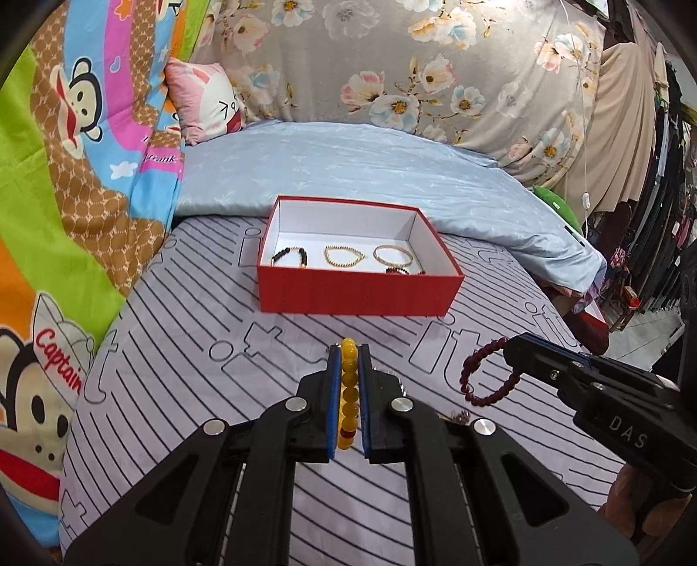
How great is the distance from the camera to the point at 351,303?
292 mm

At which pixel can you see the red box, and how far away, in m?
(362,292), 0.282 m

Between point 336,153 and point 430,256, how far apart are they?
501mm

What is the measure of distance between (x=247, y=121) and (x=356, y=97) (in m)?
0.485

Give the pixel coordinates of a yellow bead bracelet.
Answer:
(349,392)

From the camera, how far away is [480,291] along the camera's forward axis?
0.375m

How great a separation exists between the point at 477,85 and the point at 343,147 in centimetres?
73.2

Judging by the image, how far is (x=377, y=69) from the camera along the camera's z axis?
83.7cm

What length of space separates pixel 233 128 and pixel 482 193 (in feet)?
3.055

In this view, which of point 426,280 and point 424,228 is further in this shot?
point 424,228

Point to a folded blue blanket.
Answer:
[370, 166]

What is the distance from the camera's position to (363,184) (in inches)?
21.58

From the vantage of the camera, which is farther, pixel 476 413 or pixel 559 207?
pixel 559 207

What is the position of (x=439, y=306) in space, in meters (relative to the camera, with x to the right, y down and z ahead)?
(0.109, 0.029, 0.311)

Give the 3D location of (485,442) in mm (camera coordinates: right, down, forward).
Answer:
(38, 44, 58)

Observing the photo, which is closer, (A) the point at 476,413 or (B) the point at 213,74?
(A) the point at 476,413

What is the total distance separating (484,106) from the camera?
3.016 feet

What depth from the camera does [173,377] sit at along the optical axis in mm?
205

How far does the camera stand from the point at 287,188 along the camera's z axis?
47.3 cm

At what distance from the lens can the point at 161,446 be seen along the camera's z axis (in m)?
0.152
